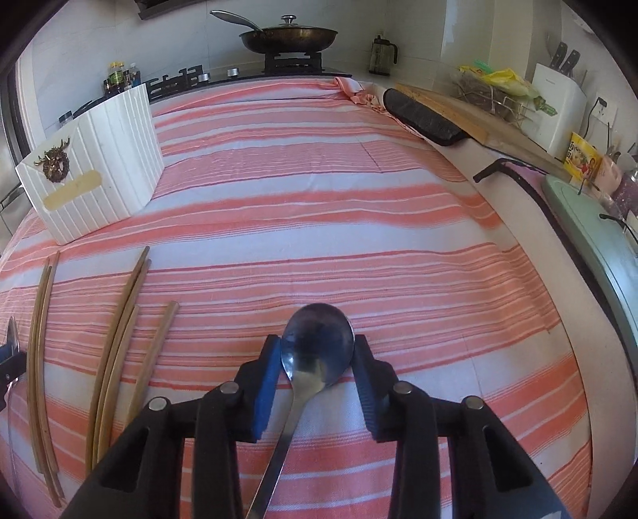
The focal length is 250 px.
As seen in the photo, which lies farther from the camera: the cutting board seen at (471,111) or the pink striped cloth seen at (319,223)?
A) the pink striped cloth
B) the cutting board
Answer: B)
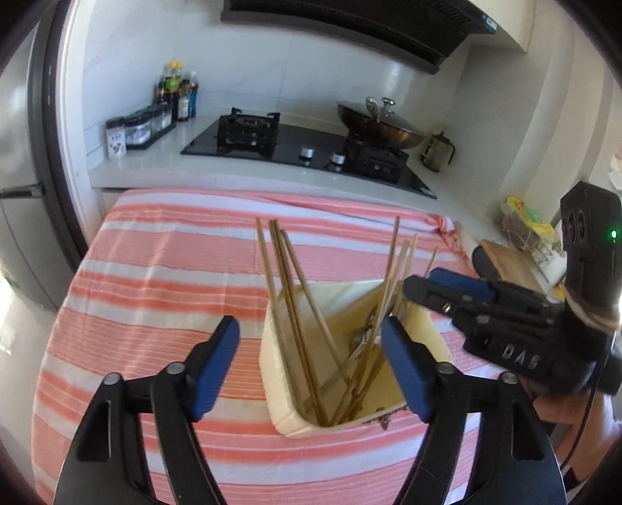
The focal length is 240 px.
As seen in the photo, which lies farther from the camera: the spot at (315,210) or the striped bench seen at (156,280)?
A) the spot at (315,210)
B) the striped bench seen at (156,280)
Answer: A)
